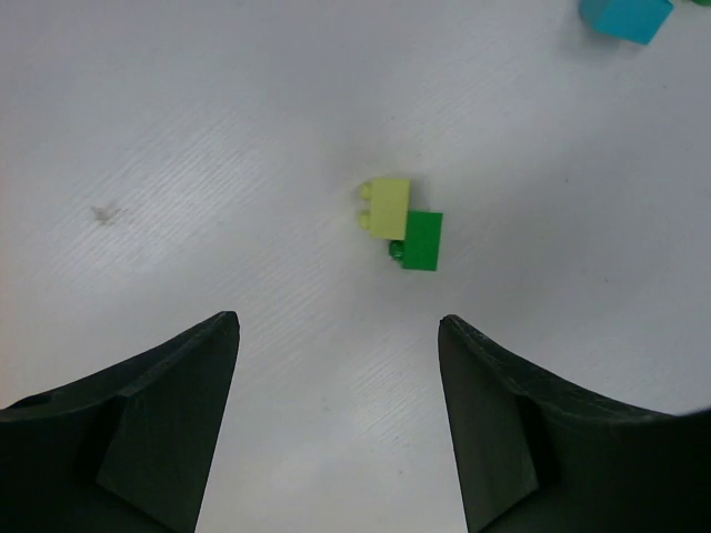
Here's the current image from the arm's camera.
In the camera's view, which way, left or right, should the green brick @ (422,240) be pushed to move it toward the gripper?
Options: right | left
left
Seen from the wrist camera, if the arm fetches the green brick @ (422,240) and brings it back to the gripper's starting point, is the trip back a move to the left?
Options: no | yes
yes
